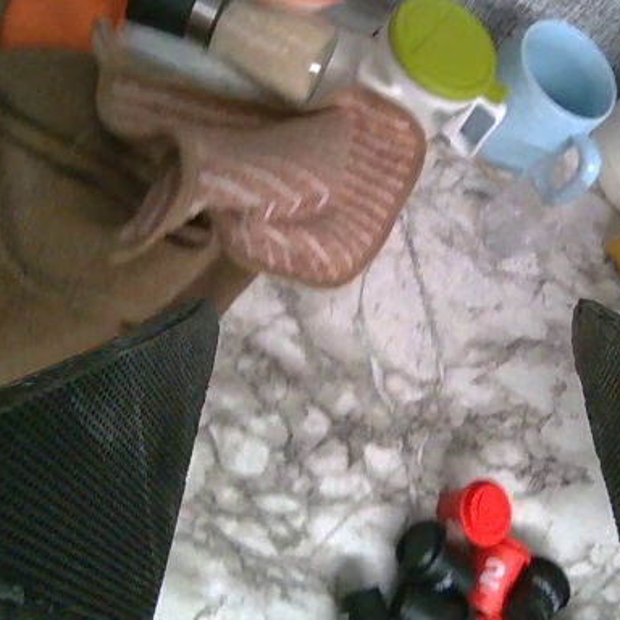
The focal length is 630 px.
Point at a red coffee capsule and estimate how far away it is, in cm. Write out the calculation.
Position in the image: (475, 514)
Endpoints: (448, 527), (509, 503)
Size in pixels = sqrt((509 - 448)**2 + (527 - 503)**2) = 66 px
Physical size ~ 4.0 cm
Depth = focal length * physical size / size in pixels = 630 * 4.0 / 66 = 38.2 cm
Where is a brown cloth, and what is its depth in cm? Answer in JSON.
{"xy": [8, 191], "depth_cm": 29.4}
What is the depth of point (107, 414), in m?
0.097
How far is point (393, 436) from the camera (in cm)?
40.5
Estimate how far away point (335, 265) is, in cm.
41.7
